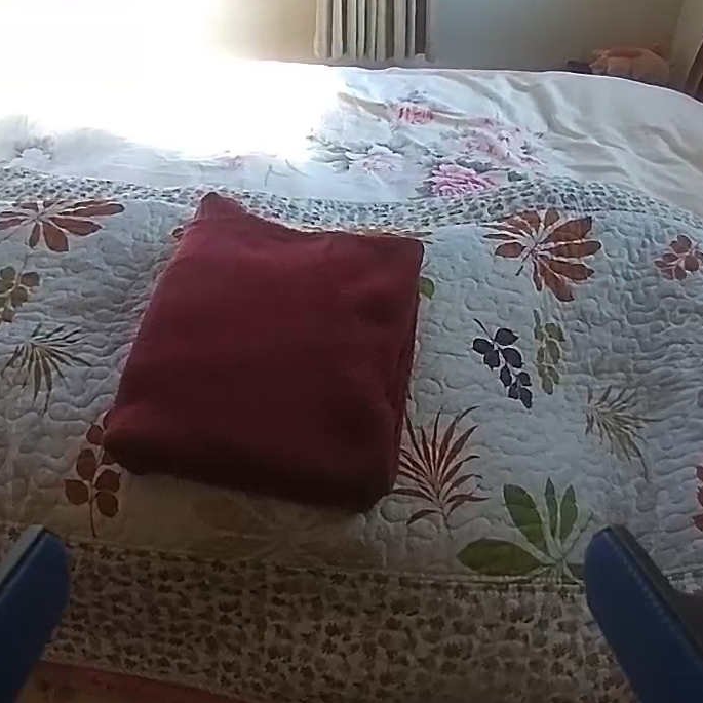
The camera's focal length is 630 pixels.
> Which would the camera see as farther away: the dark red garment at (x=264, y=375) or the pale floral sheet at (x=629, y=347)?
the pale floral sheet
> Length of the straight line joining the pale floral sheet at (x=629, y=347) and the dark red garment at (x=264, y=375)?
approx. 0.44 m
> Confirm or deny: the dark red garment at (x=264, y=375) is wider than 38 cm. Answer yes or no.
no
